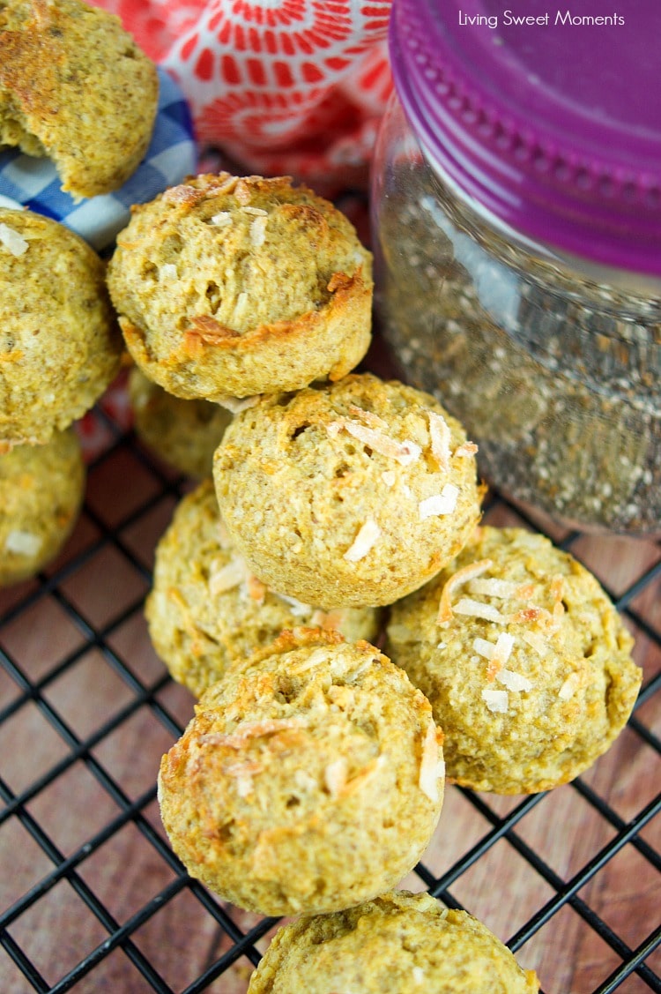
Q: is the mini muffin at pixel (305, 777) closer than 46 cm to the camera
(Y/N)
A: Y
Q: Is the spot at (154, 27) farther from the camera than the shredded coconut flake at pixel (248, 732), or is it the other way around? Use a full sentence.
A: Between the spot at (154, 27) and the shredded coconut flake at pixel (248, 732), the more distant from the lens is the spot at (154, 27).
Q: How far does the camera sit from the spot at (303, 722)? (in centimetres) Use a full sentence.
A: From the viewpoint of this photo, the spot at (303, 722) is 23.3 cm away.
